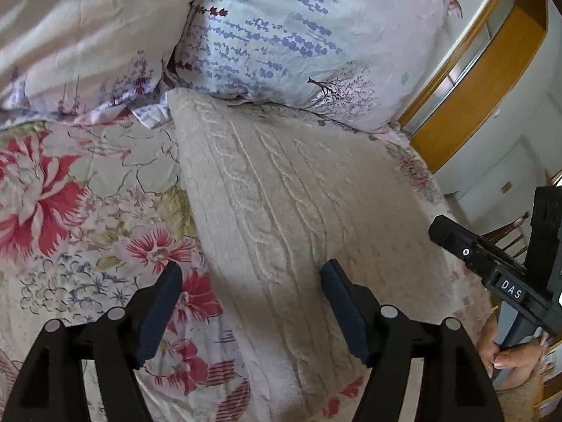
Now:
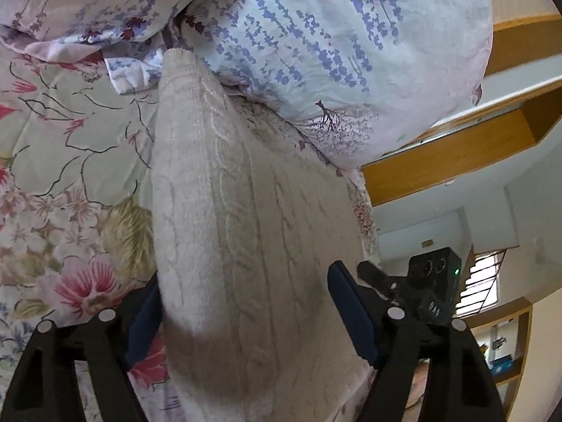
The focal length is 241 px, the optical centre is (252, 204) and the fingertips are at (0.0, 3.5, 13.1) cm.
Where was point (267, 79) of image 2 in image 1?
[255, 79]
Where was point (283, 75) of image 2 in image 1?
[265, 71]
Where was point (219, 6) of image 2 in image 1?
[194, 46]
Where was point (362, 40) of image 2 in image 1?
[307, 14]
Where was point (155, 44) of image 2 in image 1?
[162, 90]
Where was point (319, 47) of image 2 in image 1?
[279, 37]
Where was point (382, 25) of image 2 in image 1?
out of view
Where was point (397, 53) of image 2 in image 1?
[342, 8]
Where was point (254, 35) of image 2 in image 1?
[226, 53]
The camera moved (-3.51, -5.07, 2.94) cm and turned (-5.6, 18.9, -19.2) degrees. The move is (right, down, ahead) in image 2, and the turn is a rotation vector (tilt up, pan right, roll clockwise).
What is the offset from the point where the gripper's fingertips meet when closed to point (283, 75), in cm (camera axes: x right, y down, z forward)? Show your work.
Same point in image 1: (265, 71)
Lens distortion: too large to triangulate
Estimated depth ≈ 18.8 cm
Right of the camera ≈ 2.7 cm
Down from the camera ≈ -11.3 cm
Offset = (right, down, depth) − fingertips = (2.7, -11.3, 18.8) − (0.0, 3.5, 13.1) = (2.7, -14.8, 5.7) cm
Between the fingers? no
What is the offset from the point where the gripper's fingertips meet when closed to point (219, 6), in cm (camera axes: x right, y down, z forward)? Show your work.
Same point in image 1: (194, 46)
Lens distortion: too large to triangulate
Estimated depth ≈ 13.2 cm
Right of the camera ≈ -2.4 cm
Down from the camera ≈ -14.6 cm
Offset = (right, down, depth) − fingertips = (-2.4, -14.6, 13.2) − (0.0, 3.5, 13.1) = (-2.4, -18.1, 0.1) cm
Between the fingers? no
